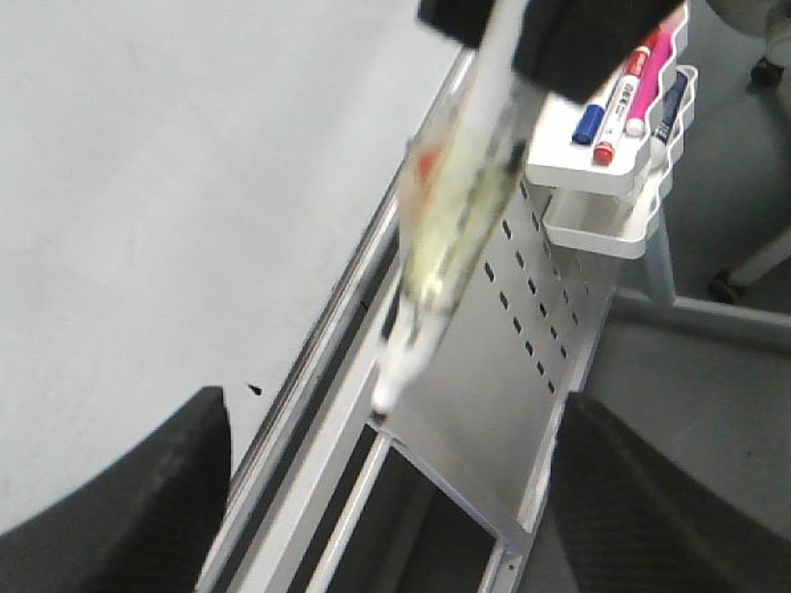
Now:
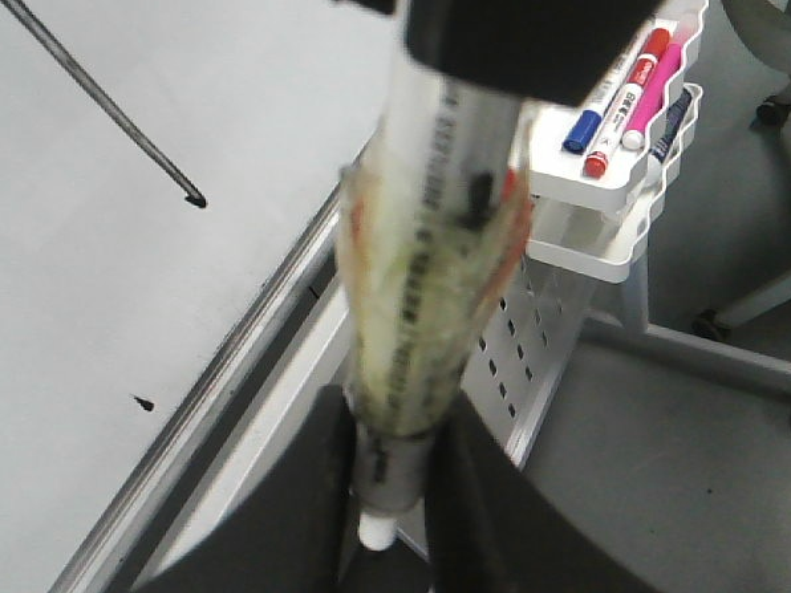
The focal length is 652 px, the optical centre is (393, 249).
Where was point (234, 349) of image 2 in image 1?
[316, 343]
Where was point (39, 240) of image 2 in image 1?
[174, 265]
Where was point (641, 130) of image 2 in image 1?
[641, 117]
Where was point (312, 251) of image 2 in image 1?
[368, 256]
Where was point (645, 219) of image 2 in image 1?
[655, 197]
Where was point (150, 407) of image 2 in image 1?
[259, 392]
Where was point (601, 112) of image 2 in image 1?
[604, 104]
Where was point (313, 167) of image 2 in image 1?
[364, 185]
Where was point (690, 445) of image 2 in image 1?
[726, 409]
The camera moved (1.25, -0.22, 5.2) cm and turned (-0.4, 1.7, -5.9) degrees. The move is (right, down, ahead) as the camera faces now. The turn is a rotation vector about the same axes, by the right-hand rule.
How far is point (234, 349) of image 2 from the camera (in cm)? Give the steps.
Same point in image 1: (316, 343)
Lens distortion: small
Corrected for the turn = (316, 343) rotated by (0.4, -1.7, 5.9) degrees = (287, 329)
Disparity in x = 287 - 234 = 53 px
Pixels from centre = 287 - 393 = -106 px
Depth = (focal length * move right - pixels from centre * move ahead) / disparity = (652 * 1.25 - (-106) * 5.2) / 53 = (815 - (-551.2)) / 53 = 1366.2 / 53 = 25.8 cm
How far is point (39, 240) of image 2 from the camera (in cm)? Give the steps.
Same point in image 1: (174, 265)
Lens distortion: small
Corrected for the turn = (174, 265) rotated by (0.4, -1.7, 5.9) degrees = (152, 237)
Disparity in x = 152 - 39 = 113 px
Pixels from centre = 152 - 393 = -241 px
Depth = (focal length * move right - pixels from centre * move ahead) / disparity = (652 * 1.25 - (-241) * 5.2) / 113 = (815 - (-1253.2)) / 113 = 2068.2 / 113 = 18.3 cm
